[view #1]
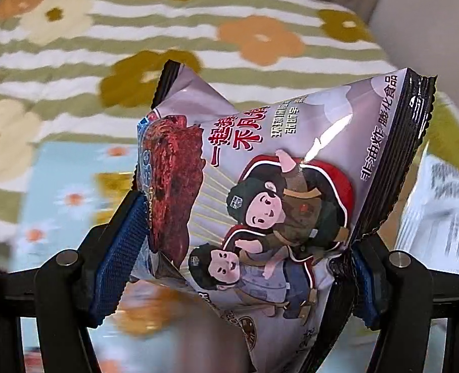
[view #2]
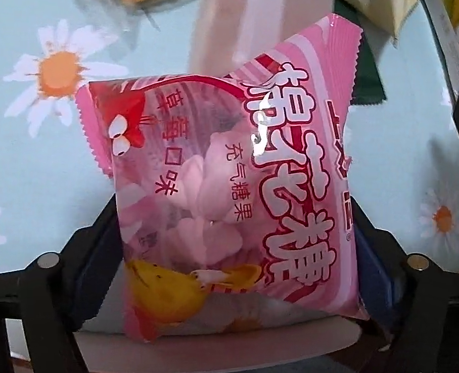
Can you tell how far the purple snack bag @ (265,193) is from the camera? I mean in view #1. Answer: I'd estimate 8.2cm.
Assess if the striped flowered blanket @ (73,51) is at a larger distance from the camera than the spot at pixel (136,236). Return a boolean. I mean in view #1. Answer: True
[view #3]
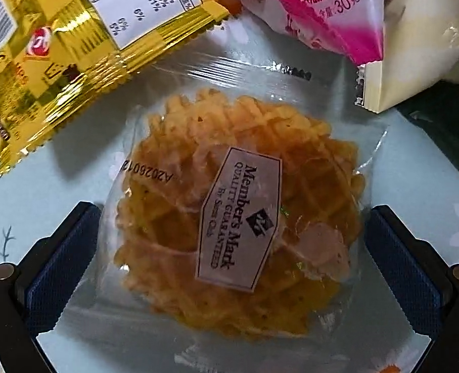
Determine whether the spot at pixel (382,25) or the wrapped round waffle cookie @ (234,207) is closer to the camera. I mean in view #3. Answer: It looks like the spot at pixel (382,25) is nearer.
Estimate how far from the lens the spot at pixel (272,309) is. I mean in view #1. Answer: 8.5cm.
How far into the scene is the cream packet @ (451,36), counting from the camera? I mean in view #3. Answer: About 7.9cm.
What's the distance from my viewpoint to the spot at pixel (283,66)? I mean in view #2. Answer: Around 9.3cm.
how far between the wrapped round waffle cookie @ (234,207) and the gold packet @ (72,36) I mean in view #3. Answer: roughly 7.2cm
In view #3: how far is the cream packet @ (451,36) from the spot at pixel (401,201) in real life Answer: ~7.1cm
